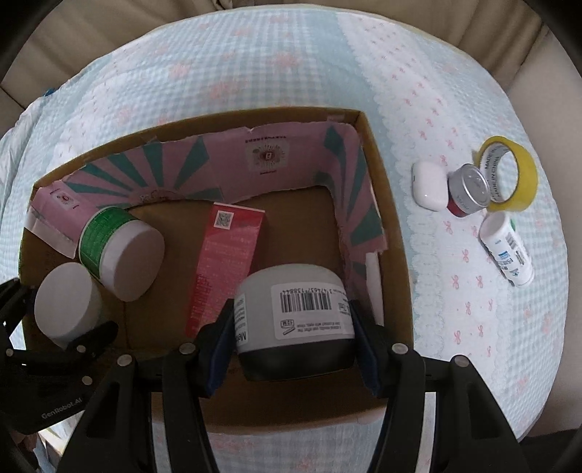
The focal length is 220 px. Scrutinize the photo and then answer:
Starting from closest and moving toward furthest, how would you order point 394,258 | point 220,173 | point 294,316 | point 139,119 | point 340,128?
1. point 294,316
2. point 394,258
3. point 340,128
4. point 220,173
5. point 139,119

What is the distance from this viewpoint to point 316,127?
0.121m

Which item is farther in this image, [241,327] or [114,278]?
[114,278]

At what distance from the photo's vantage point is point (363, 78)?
231 millimetres

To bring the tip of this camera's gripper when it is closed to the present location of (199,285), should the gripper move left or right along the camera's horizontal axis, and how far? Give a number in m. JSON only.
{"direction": "left", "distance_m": 0.066}

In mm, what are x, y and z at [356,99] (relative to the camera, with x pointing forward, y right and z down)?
(223, 81, -185)

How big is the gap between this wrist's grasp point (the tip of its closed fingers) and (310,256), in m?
0.067

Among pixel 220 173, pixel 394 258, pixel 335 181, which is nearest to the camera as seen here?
pixel 394 258

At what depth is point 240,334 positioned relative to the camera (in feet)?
0.276

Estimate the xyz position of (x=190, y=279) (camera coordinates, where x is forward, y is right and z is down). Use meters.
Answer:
(0.179, -0.088, 0.027)

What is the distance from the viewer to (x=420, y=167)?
7.76 inches

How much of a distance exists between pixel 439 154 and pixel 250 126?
0.232 metres

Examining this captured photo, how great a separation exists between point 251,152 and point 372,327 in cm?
12.5

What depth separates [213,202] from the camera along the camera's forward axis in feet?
0.635

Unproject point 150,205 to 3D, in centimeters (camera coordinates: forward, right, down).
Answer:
(19.1, -14.3, -4.3)

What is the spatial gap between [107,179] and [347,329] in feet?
0.677

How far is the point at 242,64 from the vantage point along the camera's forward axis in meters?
0.234

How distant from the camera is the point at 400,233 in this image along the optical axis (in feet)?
0.315

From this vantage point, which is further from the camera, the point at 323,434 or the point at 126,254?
the point at 323,434

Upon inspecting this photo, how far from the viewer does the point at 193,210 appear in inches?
7.54

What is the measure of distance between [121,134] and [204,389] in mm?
333

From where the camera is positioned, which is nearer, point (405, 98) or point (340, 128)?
point (340, 128)

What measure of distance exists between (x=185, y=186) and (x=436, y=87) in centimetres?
40.0

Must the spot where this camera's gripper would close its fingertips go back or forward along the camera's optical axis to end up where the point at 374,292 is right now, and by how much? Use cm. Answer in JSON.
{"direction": "back", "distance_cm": 2.1}

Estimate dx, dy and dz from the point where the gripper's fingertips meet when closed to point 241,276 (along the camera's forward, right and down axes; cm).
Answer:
(1.8, -3.5, -1.7)

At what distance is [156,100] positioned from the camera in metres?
0.223

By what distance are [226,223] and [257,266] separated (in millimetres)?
42
